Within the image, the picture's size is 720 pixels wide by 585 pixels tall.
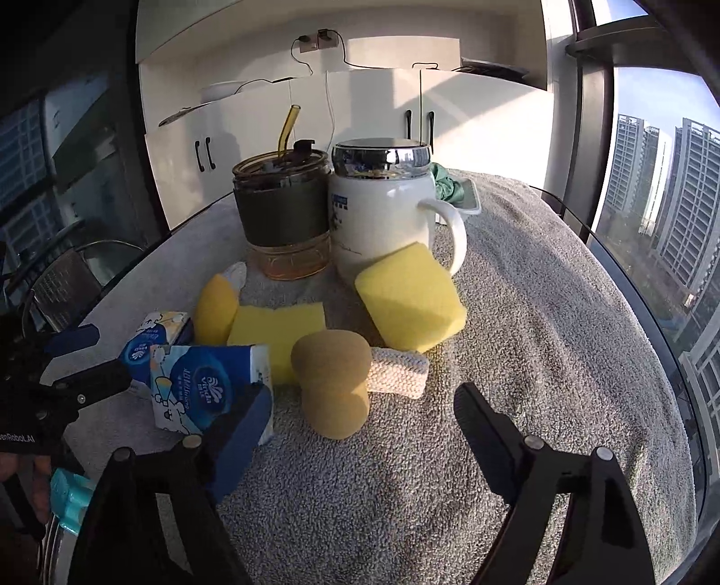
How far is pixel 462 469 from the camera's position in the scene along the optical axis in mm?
121

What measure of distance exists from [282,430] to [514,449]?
0.124m

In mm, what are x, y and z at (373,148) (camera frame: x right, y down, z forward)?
(8, -110, 162)

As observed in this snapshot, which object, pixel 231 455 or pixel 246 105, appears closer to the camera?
pixel 231 455

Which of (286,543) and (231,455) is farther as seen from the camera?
(286,543)

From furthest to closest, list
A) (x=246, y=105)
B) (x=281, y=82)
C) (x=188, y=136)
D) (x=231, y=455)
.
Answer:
(x=188, y=136) → (x=246, y=105) → (x=281, y=82) → (x=231, y=455)

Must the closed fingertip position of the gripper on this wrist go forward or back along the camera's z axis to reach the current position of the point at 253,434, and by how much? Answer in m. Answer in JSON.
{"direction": "back", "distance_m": 0.044}

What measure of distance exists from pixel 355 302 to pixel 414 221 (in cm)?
8.1

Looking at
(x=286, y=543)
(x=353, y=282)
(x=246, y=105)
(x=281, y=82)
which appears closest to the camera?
(x=286, y=543)

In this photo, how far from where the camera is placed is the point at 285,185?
18.9cm

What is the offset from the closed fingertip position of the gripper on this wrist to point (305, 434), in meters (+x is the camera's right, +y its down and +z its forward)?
(-0.032, 0.033, 0.013)

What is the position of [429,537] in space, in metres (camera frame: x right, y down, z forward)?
(0.032, 0.106, 0.095)

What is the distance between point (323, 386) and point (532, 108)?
0.846 metres

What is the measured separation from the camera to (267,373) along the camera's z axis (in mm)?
143

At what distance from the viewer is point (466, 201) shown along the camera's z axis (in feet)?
1.188

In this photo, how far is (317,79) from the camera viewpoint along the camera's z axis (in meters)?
0.574

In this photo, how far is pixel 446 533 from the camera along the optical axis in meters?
0.095

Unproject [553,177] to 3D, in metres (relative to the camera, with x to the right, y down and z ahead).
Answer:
(0.568, -0.396, 0.594)

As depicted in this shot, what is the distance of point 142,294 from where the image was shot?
0.259 m

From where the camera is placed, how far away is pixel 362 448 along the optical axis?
0.135 metres

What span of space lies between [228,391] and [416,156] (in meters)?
0.185

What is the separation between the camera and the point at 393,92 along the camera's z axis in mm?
571

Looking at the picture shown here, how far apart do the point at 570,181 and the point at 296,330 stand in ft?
2.708

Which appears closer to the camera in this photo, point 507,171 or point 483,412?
point 483,412

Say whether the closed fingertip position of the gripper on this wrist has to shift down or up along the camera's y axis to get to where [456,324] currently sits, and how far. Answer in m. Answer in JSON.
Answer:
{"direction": "up", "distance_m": 0.029}

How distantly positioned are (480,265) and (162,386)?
11.32 inches

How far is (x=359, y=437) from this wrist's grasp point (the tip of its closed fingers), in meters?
0.034
